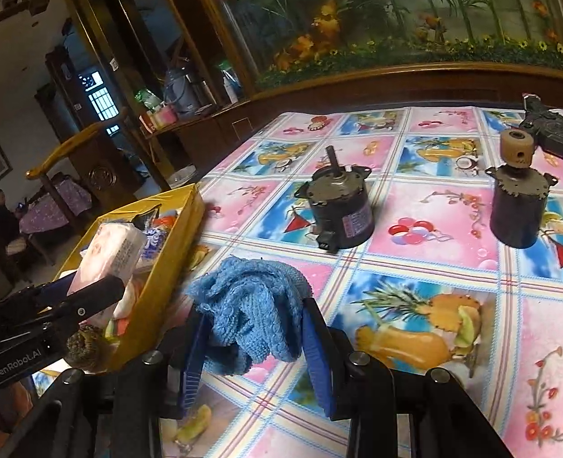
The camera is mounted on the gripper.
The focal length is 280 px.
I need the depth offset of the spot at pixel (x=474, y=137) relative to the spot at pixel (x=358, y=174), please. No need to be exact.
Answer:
89 mm.
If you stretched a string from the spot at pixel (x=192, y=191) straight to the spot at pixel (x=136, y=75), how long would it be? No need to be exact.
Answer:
2108 mm.
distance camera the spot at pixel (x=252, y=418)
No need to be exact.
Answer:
160 mm.
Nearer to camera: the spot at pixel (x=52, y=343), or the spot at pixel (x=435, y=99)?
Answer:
The spot at pixel (x=52, y=343).
